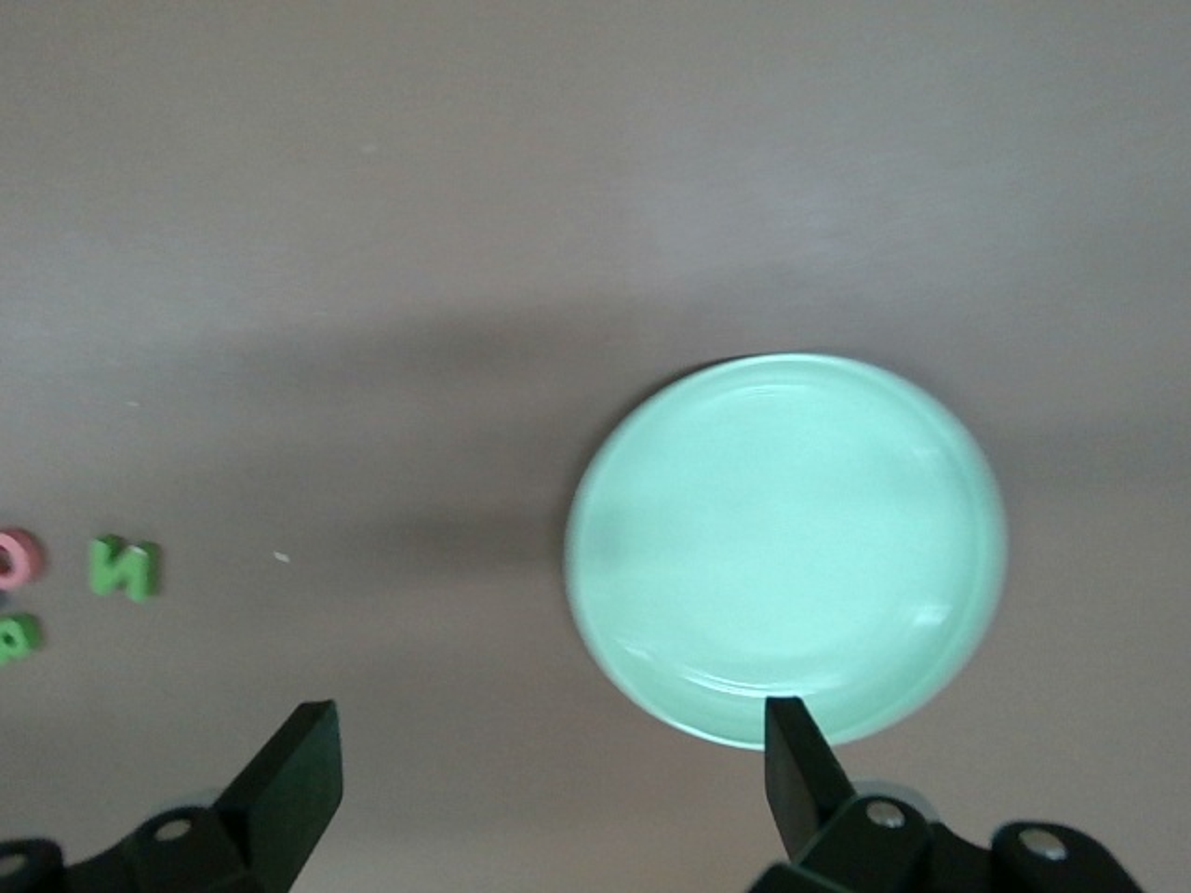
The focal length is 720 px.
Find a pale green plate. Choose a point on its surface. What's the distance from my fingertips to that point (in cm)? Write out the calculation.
Where the fingertips would meet: at (552, 711), depth ≈ 16.4 cm
Pale green plate: at (788, 525), depth ≈ 35.5 cm
Ahead = object depth − fingertip depth = 35.5 − 16.4 = 19.1 cm
Right of the fingertips ≈ 10.4 cm
Down from the fingertips ≈ -2.2 cm
Straight-line distance = √(ahead² + right² + down²) = √(19.1² + 10.4² + (-2.2)²) = 21.9 cm
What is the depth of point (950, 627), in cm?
34.8
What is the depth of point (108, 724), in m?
0.412
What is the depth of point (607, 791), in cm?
40.1
